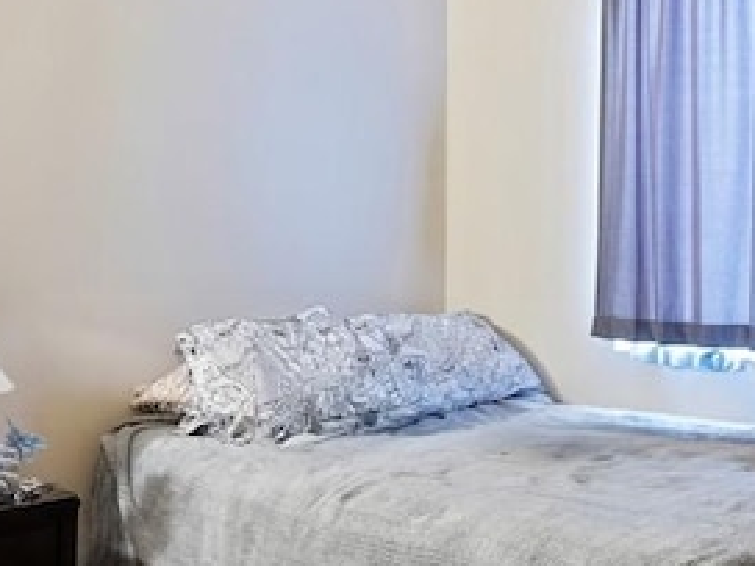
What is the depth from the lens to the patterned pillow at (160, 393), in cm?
286.3
